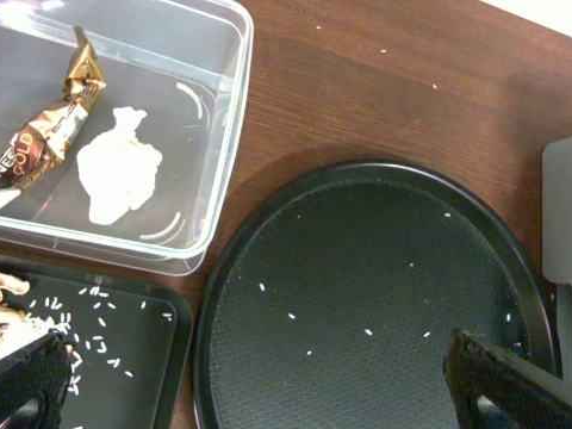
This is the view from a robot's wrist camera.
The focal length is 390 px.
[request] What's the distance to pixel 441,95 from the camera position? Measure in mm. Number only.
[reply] 459
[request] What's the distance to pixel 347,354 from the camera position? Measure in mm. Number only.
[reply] 354
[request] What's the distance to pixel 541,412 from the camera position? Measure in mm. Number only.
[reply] 67
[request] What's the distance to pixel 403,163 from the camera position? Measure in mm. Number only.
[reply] 397
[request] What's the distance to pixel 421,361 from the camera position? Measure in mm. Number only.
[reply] 376
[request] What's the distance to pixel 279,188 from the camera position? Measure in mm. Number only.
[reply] 370
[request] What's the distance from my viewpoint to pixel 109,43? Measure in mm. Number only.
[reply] 337
